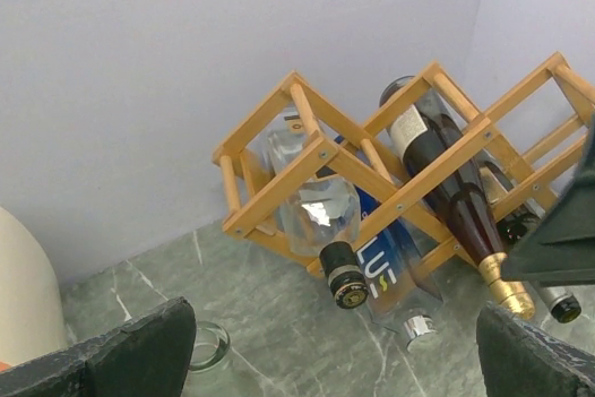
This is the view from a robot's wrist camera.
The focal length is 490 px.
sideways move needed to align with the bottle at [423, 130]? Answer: Right by 0.078 meters.
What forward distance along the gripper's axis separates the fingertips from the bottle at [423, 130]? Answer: 0.356 meters.
